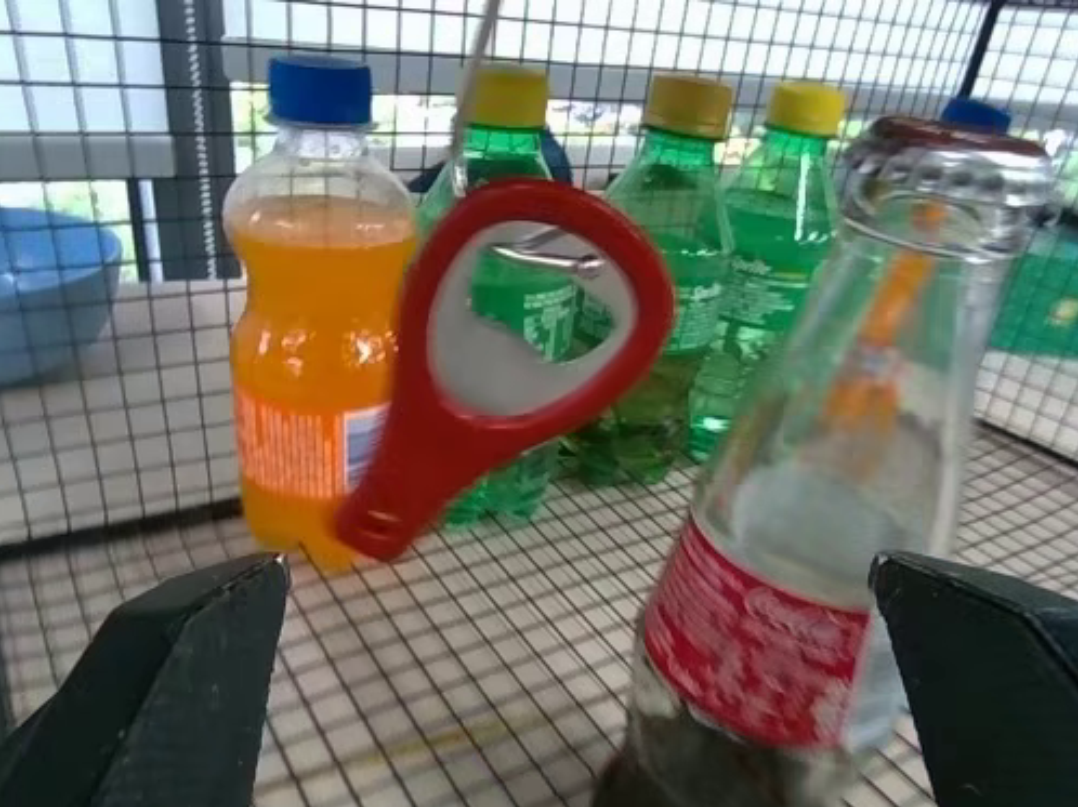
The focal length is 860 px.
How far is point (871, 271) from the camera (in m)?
0.135
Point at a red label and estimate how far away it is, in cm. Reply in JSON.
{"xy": [758, 641], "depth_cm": 15.4}
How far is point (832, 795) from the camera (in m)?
0.168
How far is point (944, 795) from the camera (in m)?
0.087
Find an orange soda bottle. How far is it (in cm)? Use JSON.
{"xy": [310, 323], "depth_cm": 25.9}
